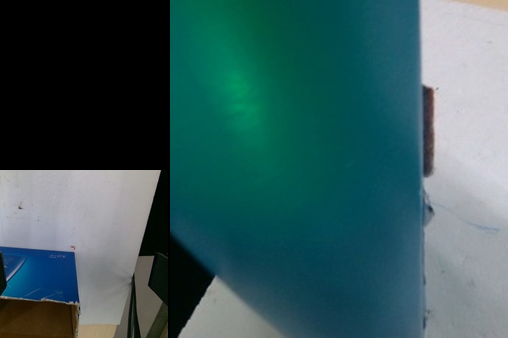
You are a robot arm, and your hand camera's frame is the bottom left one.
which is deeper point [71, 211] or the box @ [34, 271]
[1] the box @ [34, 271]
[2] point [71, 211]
2
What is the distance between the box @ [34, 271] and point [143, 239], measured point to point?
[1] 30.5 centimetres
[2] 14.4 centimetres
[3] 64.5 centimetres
1
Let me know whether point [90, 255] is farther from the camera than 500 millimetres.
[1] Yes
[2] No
2
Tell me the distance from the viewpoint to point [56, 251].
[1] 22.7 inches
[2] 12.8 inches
2
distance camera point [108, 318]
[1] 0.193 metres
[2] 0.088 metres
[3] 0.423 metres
3
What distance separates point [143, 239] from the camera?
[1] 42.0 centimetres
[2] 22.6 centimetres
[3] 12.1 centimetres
1
